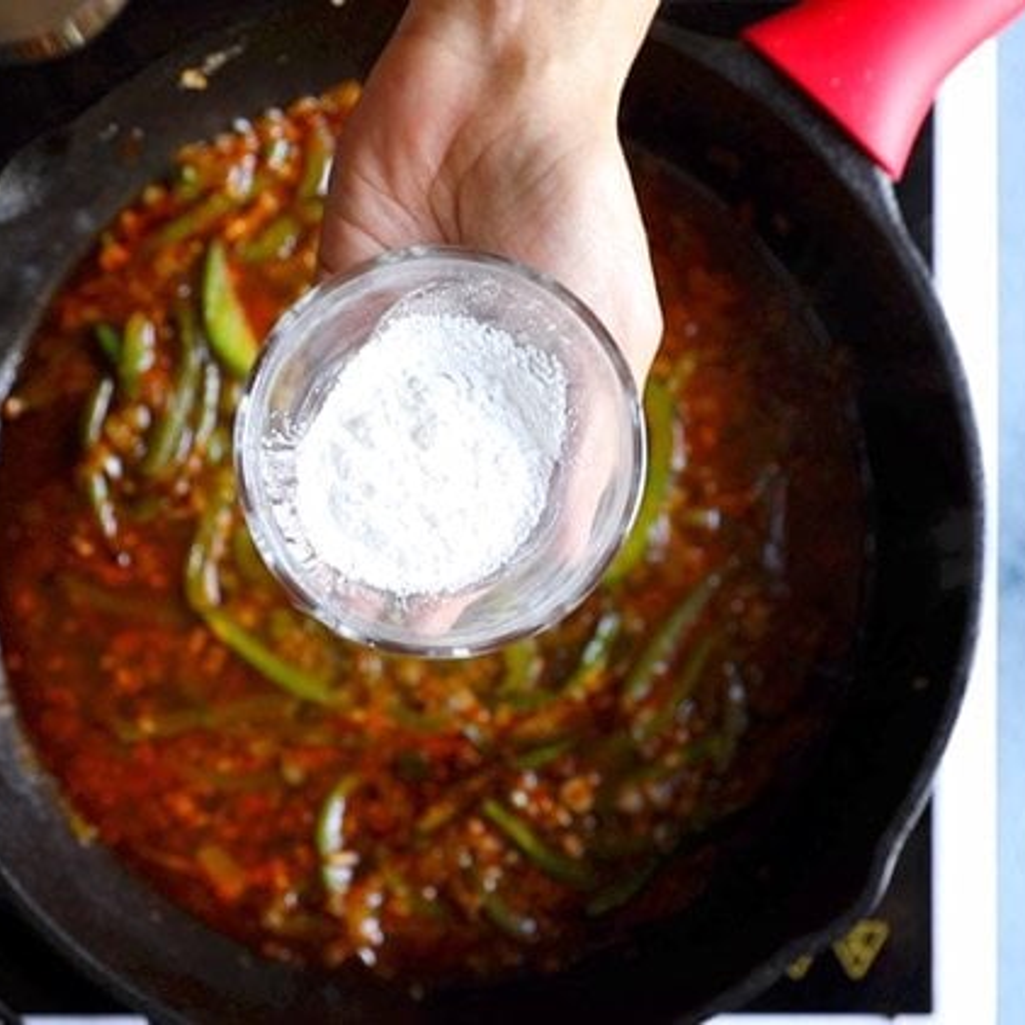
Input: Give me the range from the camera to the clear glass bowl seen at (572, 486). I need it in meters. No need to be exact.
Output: approximately 0.73 meters
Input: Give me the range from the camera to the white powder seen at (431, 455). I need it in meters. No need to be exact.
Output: approximately 0.71 meters
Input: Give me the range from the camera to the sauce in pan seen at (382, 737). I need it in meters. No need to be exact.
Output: approximately 0.81 meters
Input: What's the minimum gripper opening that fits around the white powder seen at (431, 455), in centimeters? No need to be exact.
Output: approximately 6 centimeters
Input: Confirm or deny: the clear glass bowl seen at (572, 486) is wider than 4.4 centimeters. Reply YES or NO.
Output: YES
